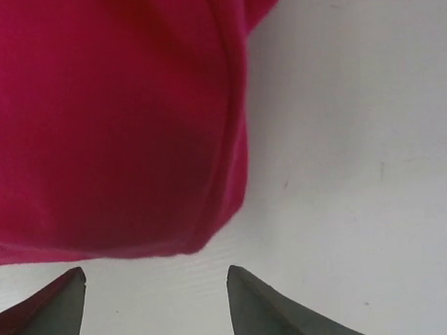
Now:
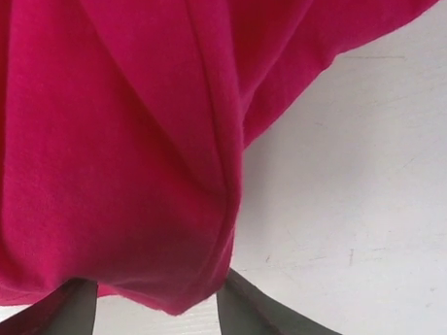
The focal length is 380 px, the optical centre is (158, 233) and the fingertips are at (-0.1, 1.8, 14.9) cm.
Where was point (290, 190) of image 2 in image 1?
[304, 97]
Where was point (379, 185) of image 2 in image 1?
[410, 79]
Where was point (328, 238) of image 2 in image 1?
[354, 151]
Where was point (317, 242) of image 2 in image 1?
[340, 158]
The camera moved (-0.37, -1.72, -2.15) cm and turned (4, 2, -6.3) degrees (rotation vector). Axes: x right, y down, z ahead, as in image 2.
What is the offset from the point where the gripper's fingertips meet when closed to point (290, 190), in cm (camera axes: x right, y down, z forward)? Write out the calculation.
In image 1: (304, 97)
Lens distortion: small
Corrected for the turn = (304, 97) rotated by (-4, -2, 6.3) degrees = (298, 143)
Disparity in y = 143 - 190 = -47 px
Pixels from centre = 143 - 233 = -90 px
Depth = (focal length × move down - pixels from centre × move ahead) / disparity = (380 × (-1.72) - (-90) × (-2.15)) / (-47) = (-653.6 - 193.5) / (-47) = -847.1 / (-47) = 18.0 cm
Right of the camera = (x - centre x) × depth / focal length = (290 - 158) × 18.0 / 380 = 6.3 cm
Down from the camera = (y - centre y) × depth / focal length = (190 - 233) × 18.0 / 380 = -2.0 cm
From the fingertips = (right, down, depth) - fingertips = (6.3, -2.0, 18.0) - (-0.1, 1.8, 14.9) = (6.4, -3.8, 3.1) cm
Between the fingers? no
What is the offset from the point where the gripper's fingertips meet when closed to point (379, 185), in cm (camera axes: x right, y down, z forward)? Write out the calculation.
In image 1: (410, 79)
Lens distortion: small
Corrected for the turn = (410, 79) rotated by (-4, -2, 6.3) degrees = (399, 138)
Disparity in y = 138 - 185 = -47 px
Pixels from centre = 138 - 233 = -95 px
Depth = (focal length × move down - pixels from centre × move ahead) / disparity = (380 × (-1.72) - (-95) × (-2.15)) / (-47) = (-653.6 - 204.25) / (-47) = -857.85 / (-47) = 18.3 cm
Right of the camera = (x - centre x) × depth / focal length = (379 - 158) × 18.3 / 380 = 10.6 cm
Down from the camera = (y - centre y) × depth / focal length = (185 - 233) × 18.3 / 380 = -2.3 cm
From the fingertips = (right, down, depth) - fingertips = (10.6, -2.3, 18.3) - (-0.1, 1.8, 14.9) = (10.7, -4.1, 3.4) cm
Between the fingers? no
